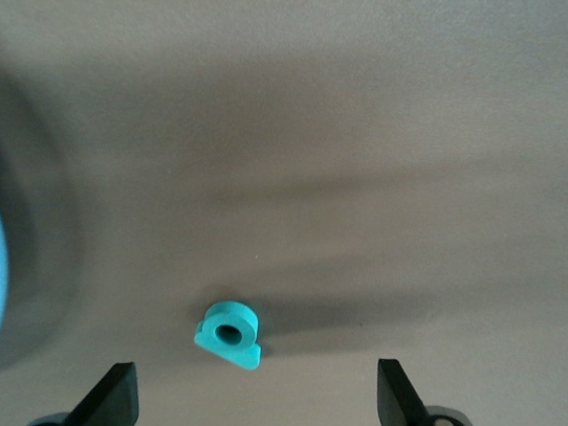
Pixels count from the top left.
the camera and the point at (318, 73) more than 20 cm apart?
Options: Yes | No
No
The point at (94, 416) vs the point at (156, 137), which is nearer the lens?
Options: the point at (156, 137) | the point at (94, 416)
the point at (94, 416)
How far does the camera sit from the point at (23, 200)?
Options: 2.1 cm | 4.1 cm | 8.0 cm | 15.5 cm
15.5 cm
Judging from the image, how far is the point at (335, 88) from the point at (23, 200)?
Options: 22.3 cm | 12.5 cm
12.5 cm
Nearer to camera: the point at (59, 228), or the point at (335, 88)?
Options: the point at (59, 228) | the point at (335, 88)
the point at (335, 88)
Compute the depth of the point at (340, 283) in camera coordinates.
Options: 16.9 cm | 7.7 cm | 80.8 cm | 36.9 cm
16.9 cm
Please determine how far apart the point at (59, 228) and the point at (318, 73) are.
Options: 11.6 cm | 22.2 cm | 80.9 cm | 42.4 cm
11.6 cm
